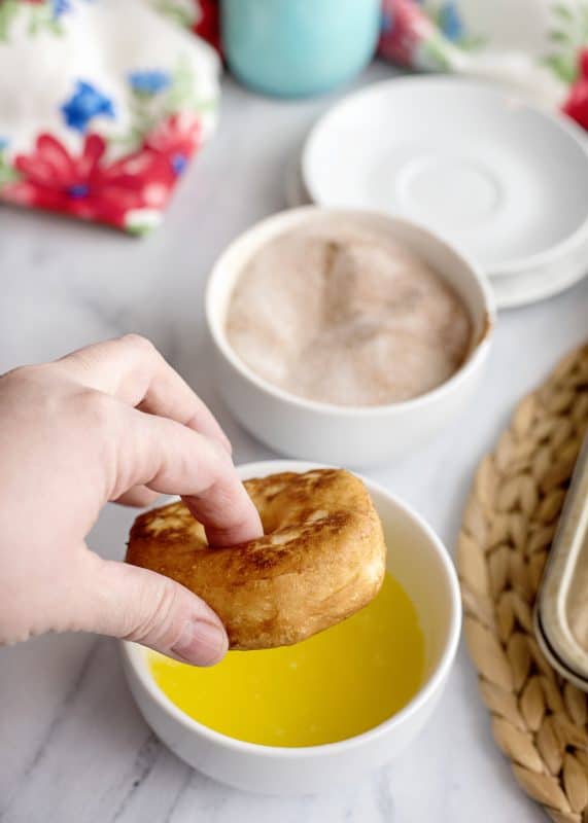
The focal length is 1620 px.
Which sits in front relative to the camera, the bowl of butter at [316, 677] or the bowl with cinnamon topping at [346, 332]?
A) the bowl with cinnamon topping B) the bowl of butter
B
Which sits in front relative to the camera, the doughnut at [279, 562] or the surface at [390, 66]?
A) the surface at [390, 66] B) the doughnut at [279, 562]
B
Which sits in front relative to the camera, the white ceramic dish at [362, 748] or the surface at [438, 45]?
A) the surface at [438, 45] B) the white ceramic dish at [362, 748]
B
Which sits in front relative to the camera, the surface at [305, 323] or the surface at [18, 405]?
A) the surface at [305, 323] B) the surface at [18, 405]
B
